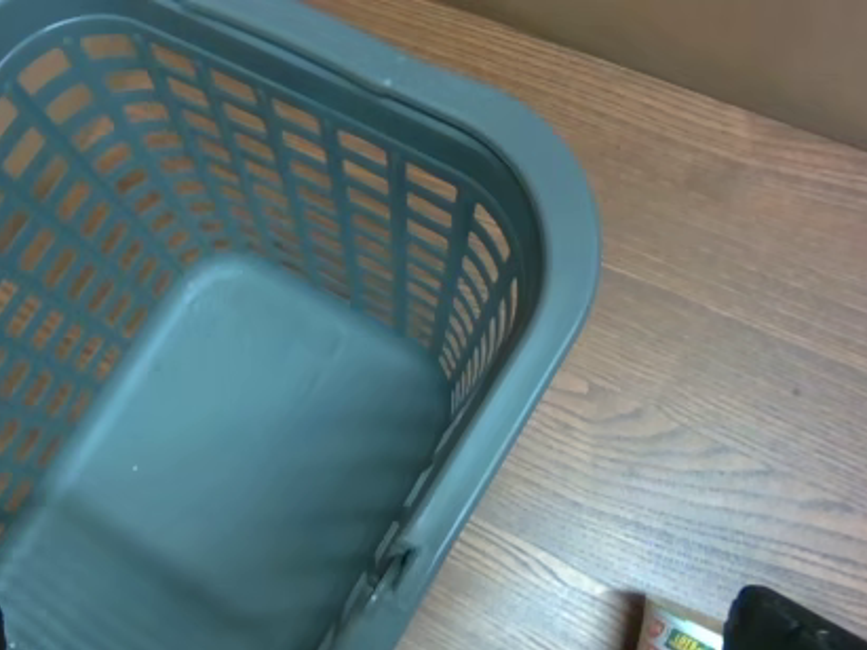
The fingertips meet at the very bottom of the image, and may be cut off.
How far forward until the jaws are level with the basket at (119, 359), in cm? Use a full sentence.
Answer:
The remaining forward travel before the fingers are even with the basket at (119, 359) is 39.1cm.
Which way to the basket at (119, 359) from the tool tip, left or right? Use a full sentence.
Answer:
With respect to the fingers, the basket at (119, 359) is located on the left.
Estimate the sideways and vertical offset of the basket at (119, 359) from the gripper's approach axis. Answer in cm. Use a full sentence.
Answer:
The sideways and vertical offset from the gripper's axis to the basket at (119, 359) is 17.4cm to the left and 13.6cm down.
